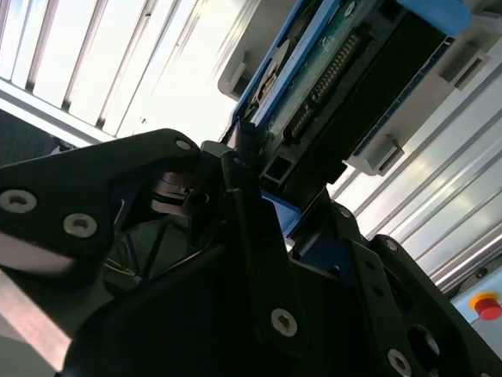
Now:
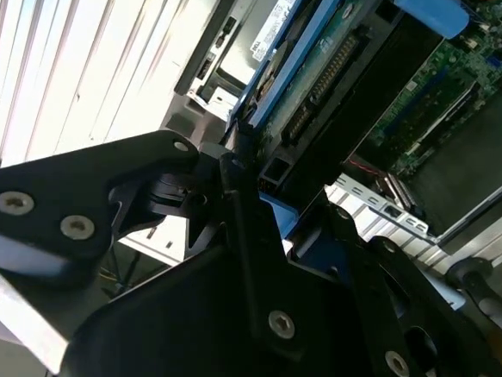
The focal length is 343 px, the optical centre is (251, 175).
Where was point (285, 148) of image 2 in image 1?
moved
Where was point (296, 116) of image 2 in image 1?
moved
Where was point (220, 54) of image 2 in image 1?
out of view
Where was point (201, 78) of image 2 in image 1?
out of view
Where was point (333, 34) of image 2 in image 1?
moved
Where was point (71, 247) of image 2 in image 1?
on the gripper
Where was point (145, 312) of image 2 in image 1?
on the gripper
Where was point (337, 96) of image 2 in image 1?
moved
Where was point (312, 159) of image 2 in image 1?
moved
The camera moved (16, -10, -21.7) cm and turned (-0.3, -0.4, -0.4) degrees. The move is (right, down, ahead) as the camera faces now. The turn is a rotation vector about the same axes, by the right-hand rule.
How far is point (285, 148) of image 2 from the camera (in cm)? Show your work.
In image 1: it moved, so can't triangulate
Depth ≈ 12.7 cm
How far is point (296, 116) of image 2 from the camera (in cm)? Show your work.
In image 1: it moved, so can't triangulate
Depth ≈ 12.5 cm
